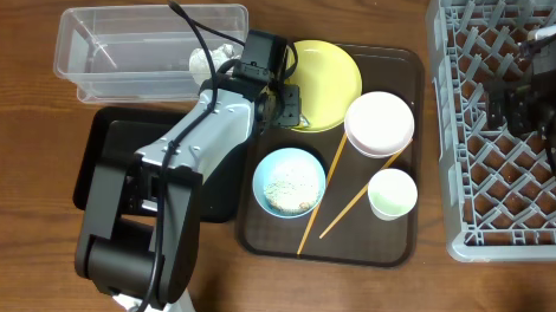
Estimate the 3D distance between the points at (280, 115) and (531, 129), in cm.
36.2
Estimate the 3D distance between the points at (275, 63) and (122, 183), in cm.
32.2
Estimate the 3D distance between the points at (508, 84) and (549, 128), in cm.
7.8
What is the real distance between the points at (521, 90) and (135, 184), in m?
0.462
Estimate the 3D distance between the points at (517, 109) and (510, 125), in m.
0.024
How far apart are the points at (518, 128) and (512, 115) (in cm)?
2.4
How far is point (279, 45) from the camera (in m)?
0.739
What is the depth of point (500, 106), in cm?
69.8
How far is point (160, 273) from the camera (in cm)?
47.9
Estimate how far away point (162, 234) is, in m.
0.472
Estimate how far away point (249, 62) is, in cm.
71.8
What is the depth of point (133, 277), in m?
0.478
